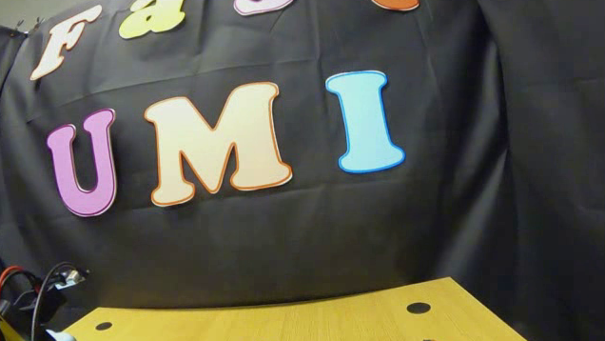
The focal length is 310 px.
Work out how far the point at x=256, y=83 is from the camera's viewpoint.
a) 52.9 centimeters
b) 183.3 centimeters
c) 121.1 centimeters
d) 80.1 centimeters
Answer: d)
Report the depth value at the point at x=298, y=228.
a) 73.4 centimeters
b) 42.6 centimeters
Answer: a)
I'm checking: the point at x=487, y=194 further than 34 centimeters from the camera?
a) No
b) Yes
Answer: b)
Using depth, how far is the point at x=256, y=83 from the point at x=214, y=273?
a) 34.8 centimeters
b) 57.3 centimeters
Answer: b)
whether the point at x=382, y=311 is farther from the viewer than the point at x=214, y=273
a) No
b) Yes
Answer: a)
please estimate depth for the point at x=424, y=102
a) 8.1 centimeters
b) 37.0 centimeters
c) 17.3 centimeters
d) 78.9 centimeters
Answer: d)
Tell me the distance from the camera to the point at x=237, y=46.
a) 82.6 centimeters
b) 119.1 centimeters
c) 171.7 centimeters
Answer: a)
